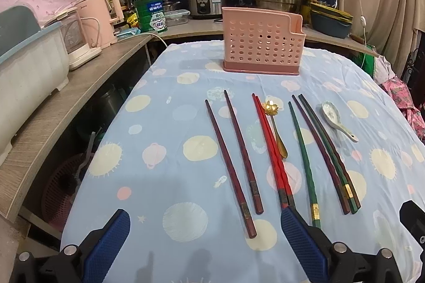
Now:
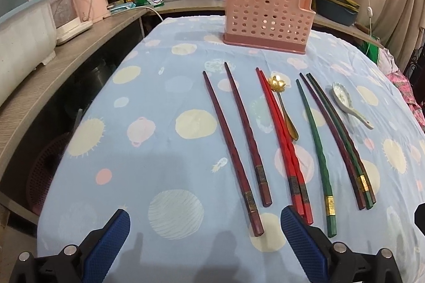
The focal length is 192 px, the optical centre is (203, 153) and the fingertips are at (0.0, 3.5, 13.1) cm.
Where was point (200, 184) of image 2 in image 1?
[205, 198]
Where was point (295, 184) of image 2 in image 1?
[283, 195]
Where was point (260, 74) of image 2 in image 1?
[255, 99]
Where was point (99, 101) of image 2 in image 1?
[114, 127]
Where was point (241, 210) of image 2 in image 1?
[238, 217]
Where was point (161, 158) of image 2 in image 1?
[172, 177]
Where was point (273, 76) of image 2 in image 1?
[267, 101]
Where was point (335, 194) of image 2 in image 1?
[320, 202]
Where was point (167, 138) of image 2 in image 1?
[176, 161]
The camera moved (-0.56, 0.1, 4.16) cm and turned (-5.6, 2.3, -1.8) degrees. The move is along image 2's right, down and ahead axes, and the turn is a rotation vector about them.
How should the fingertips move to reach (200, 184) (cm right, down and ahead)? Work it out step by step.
Match in image 1: (205, 198)
Lens distortion: small
Without the rotation = (205, 198) rotated by (5.6, -2.3, 1.8) degrees = (196, 179)
Parallax in y = 179 - 184 = -5 px, too small to triangulate
Depth by eye ≈ 17.3 cm
Right of the camera = (x - centre x) × depth / focal length = (200 - 203) × 17.3 / 192 = -0.3 cm
Down from the camera = (y - centre y) × depth / focal length = (184 - 153) × 17.3 / 192 = 2.8 cm
From the fingertips = (right, down, depth) - fingertips = (-0.3, 2.8, 17.3) - (0.0, 3.5, 13.1) = (-0.3, -0.7, 4.2) cm
Between the fingers? no
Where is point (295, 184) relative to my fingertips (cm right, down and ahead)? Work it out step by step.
Match in image 1: (283, 195)
Lens distortion: noticeable, but triangulation still works here
Without the rotation = (283, 195) rotated by (5.6, -2.3, 1.8) degrees = (272, 177)
Parallax in x = 272 - 295 = -23 px
Pixels from centre = 272 - 203 = 69 px
Depth = (focal length × move right - pixels from centre × move ahead) / parallax = (192 × (-0.56) - 69 × 4.16) / (-23) = (-107.52 - 287.04) / (-23) = -394.56 / (-23) = 17.2 cm
Right of the camera ≈ 9.0 cm
Down from the camera ≈ 3.1 cm
From the fingertips = (right, down, depth) - fingertips = (9.0, 3.1, 17.2) - (0.0, 3.5, 13.1) = (9.0, -0.4, 4.1) cm
Between the fingers? no
